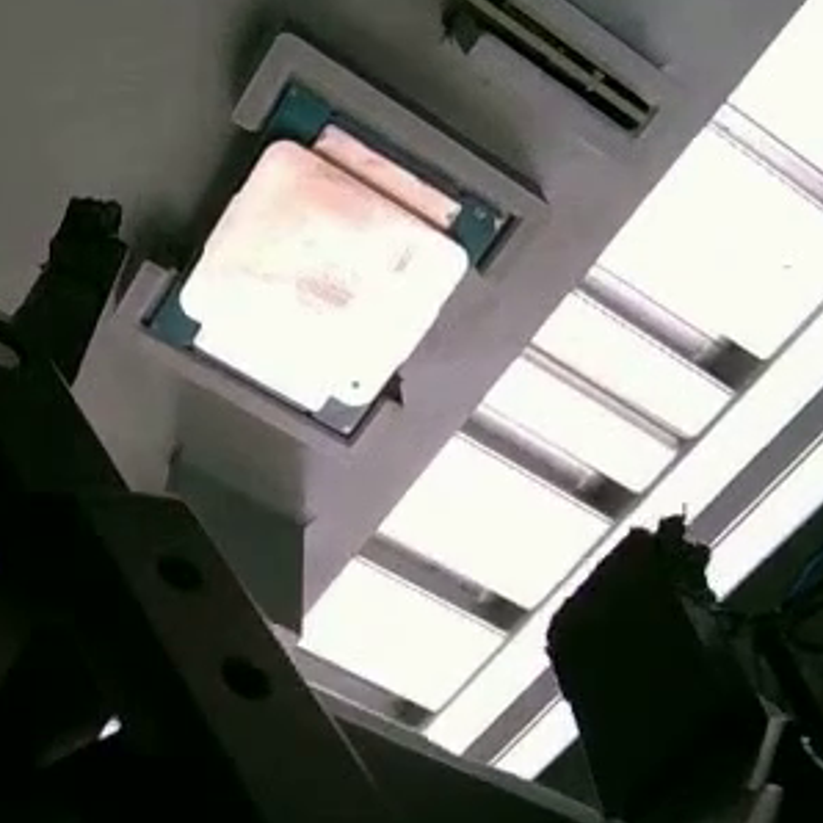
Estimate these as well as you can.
[request] How wide is the chip at (310,274), so I know how far to open the claw? Roughly is fine.
[reply] around 43 mm
